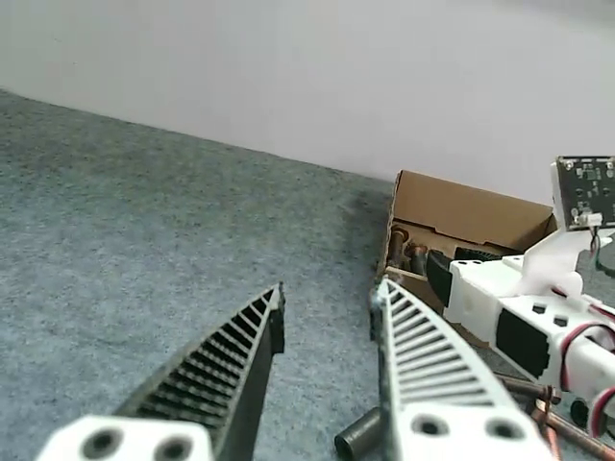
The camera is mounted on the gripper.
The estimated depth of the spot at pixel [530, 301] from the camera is 23.3 centimeters.
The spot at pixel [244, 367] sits 9.7 centimeters from the camera.
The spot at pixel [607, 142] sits 45.3 centimeters from the camera.
